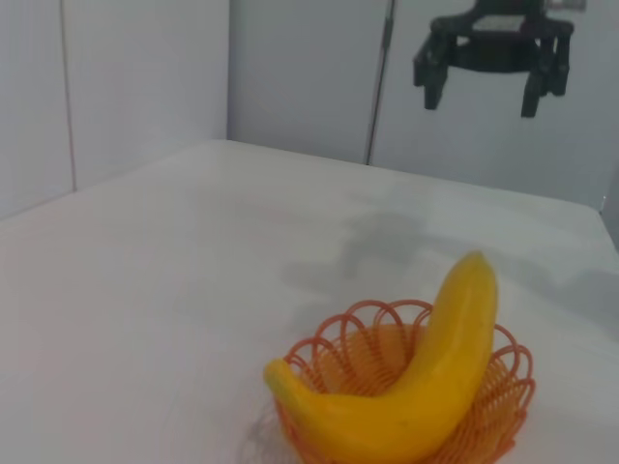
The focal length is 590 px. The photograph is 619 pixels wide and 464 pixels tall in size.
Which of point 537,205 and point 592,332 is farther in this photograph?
point 537,205

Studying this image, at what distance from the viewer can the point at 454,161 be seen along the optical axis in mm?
868

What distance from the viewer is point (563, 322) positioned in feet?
1.586

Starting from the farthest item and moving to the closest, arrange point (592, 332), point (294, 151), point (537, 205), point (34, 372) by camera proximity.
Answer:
point (294, 151)
point (537, 205)
point (592, 332)
point (34, 372)

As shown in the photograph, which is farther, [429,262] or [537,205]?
[537,205]

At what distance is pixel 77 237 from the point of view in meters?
0.548

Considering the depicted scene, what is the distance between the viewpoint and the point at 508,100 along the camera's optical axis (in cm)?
81.7

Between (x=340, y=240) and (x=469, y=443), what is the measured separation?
0.298 meters

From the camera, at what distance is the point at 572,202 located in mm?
834

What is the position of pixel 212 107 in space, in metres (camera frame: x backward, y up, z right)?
(-0.884, 0.190, -0.136)

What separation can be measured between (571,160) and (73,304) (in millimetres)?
672

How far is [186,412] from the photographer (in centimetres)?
34.4

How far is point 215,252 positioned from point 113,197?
0.576 feet

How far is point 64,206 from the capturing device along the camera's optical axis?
24.17 inches

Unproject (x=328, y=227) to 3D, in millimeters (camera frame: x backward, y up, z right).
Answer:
(-627, 7, 27)

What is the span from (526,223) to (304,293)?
1.099 feet

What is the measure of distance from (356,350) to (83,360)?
175mm

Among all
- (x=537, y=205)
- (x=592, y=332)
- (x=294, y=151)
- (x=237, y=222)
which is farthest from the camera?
(x=294, y=151)

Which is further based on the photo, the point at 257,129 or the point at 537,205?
the point at 257,129

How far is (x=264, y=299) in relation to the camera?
47.2 centimetres

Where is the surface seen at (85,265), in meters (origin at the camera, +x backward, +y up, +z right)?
(-0.499, -0.026, -0.183)

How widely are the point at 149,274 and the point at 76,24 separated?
27.8 centimetres

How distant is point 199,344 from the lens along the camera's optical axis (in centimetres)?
40.7
